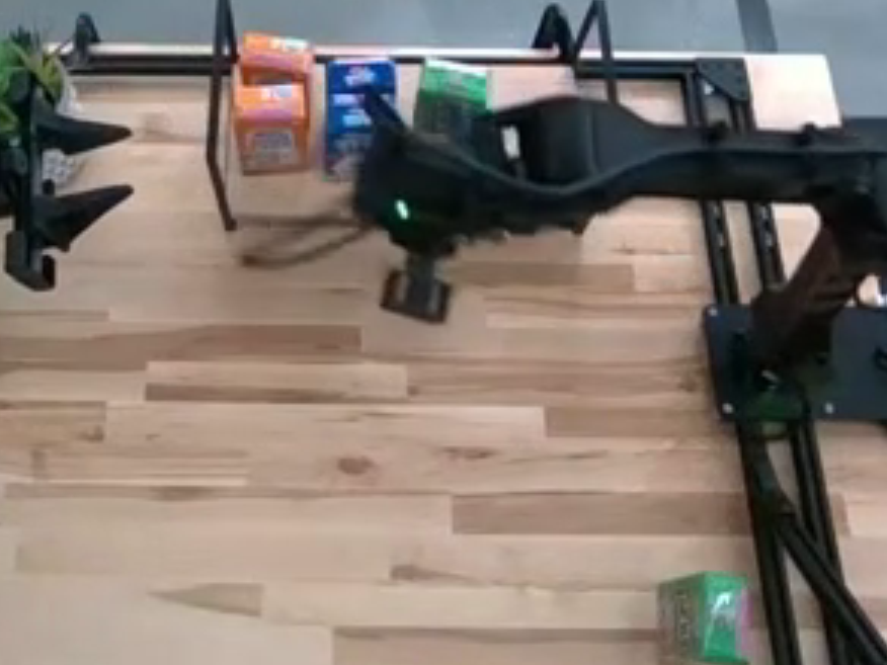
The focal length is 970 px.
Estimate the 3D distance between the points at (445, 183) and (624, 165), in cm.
11.3
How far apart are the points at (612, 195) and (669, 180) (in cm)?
4.0
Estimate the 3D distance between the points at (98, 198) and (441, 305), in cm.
28.3
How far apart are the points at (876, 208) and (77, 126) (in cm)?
58.9
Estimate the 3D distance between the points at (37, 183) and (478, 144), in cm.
36.5
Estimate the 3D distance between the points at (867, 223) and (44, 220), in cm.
58.9
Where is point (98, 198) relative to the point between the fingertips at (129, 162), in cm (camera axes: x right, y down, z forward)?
-2.1, 3.0, -1.8
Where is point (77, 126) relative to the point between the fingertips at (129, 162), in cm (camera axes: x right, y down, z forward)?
-4.4, -3.0, 0.8
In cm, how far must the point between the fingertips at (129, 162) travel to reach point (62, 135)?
6.2
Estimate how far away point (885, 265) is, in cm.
68.1
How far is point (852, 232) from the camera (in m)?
0.65
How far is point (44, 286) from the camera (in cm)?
76.3
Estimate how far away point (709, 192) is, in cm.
63.4
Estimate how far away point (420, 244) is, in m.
0.78
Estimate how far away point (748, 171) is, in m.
0.62
